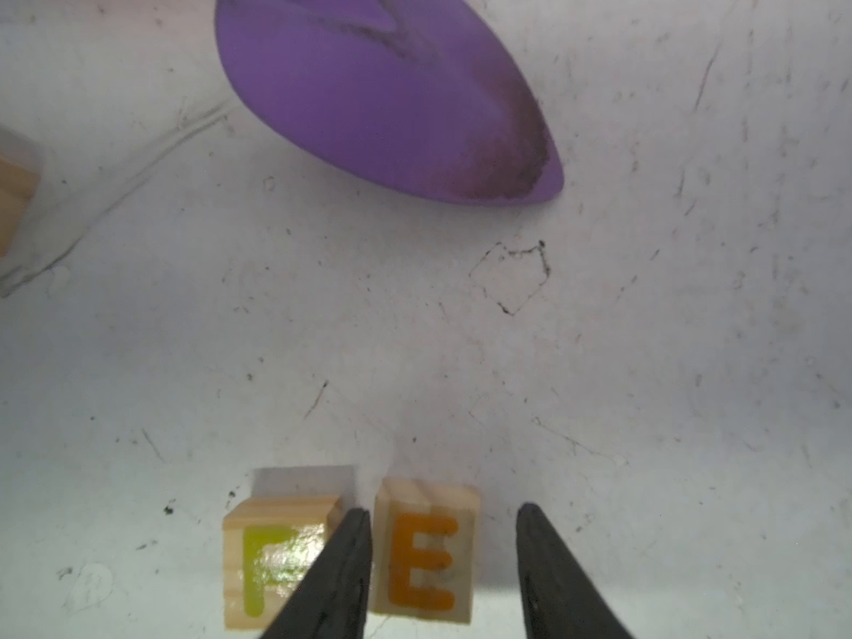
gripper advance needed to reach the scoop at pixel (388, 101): 48 millimeters
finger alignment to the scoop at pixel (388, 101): 15 millimeters left / 93 millimeters up
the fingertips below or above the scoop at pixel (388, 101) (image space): below
